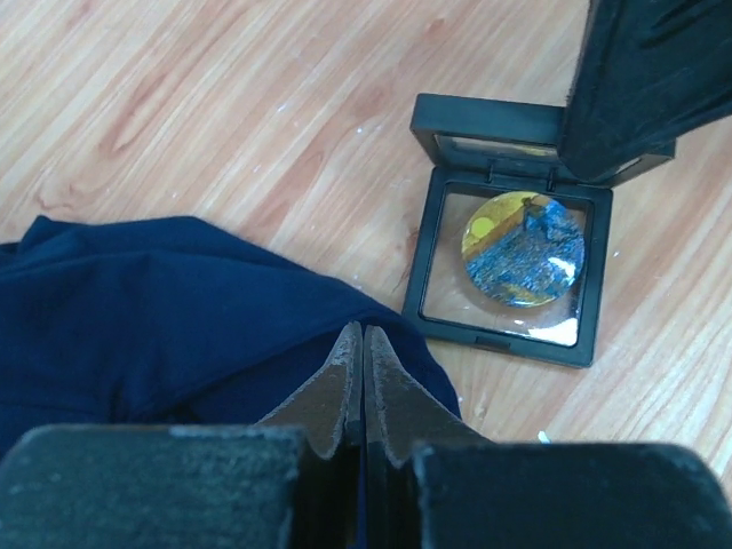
> What's the z-distance of the open black box near x=504, y=337 from the camera? Measure in centimeters. Return JSON.
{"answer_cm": 18.0}
> Depth reading at the brooch near x=523, y=248? Measure in centimeters. Return JSON.
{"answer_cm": 17.9}
> Depth-wise, which is further back, point x=174, y=231 or point x=33, y=109? Return JSON.
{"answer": "point x=33, y=109"}
> What's the straight distance from the brooch near x=523, y=248 over to the open black box near x=504, y=337? Measure in centimeters. Return JSON.
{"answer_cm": 3.3}
> Could you estimate how far point x=1, y=227 is from the camera? Measure in centimeters. Return JSON.
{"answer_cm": 24.4}
> Camera-to-point x=530, y=40 range? Measure in centimeters. Return JSON.
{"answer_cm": 22.1}
> Point x=33, y=109 is how far from point x=555, y=292? Measure in centimeters. Return JSON.
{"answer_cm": 27.5}
> Say which is nearer to the lens: point x=166, y=213 or point x=240, y=280. Return JSON.
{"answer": "point x=240, y=280"}
